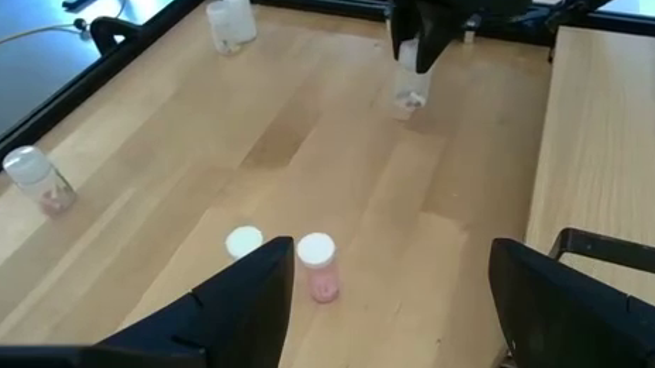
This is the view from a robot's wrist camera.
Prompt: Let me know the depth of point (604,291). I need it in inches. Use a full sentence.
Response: Seen from the camera, point (604,291) lies at a depth of 2.9 inches.

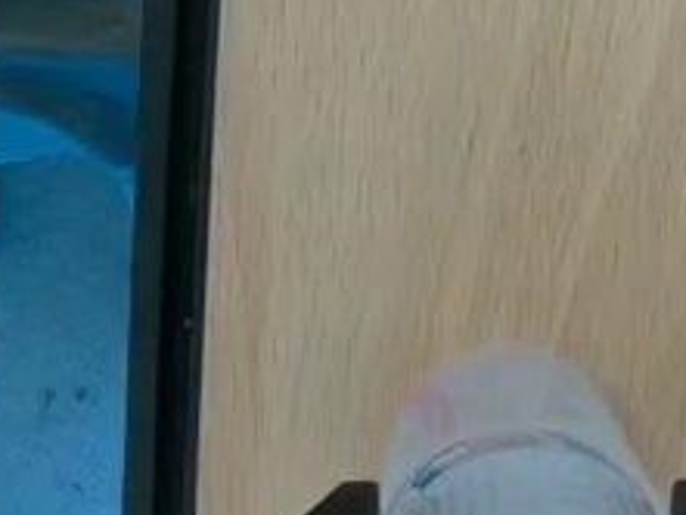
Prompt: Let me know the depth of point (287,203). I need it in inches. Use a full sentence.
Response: Seen from the camera, point (287,203) lies at a depth of 6.0 inches.

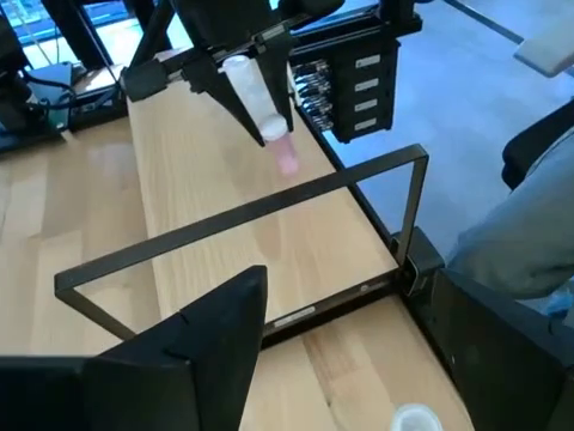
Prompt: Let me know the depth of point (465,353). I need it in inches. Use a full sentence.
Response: Seen from the camera, point (465,353) lies at a depth of 3.3 inches.

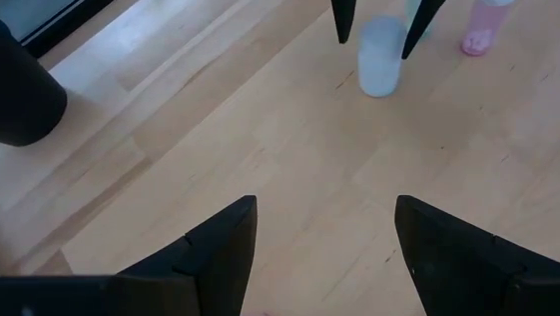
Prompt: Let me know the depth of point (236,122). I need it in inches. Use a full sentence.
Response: Seen from the camera, point (236,122) lies at a depth of 11.9 inches.

